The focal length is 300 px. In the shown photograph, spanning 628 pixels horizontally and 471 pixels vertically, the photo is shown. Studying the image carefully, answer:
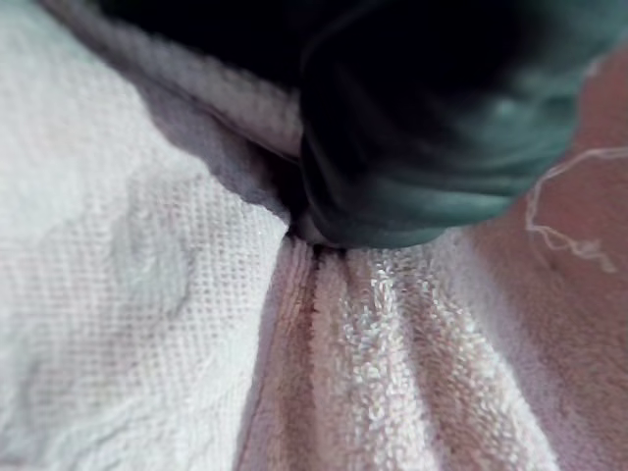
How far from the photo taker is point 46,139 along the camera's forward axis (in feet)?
0.250

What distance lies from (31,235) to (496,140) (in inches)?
4.38

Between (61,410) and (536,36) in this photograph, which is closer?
(536,36)

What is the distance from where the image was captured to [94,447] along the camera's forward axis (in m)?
0.071

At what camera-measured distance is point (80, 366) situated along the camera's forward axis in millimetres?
74

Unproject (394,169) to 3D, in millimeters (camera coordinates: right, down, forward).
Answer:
(18, -19, 73)

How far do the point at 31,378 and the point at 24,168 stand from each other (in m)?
0.051

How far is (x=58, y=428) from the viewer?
0.070 meters

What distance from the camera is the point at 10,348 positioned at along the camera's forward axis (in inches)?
2.73

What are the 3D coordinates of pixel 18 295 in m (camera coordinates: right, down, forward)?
(-0.073, 0.012, 0.071)

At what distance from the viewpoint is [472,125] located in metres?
0.061

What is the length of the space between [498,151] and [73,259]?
10.8 cm

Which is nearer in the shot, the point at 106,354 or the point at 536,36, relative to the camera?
the point at 536,36

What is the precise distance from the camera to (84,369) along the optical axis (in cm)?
7.4

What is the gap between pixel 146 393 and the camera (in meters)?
0.075

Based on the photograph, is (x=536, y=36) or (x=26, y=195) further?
(x=26, y=195)

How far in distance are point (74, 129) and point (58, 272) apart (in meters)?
0.039

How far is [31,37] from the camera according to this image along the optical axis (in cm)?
7.3

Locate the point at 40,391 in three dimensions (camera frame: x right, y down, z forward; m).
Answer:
(-0.068, 0.035, 0.071)

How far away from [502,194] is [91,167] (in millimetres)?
112
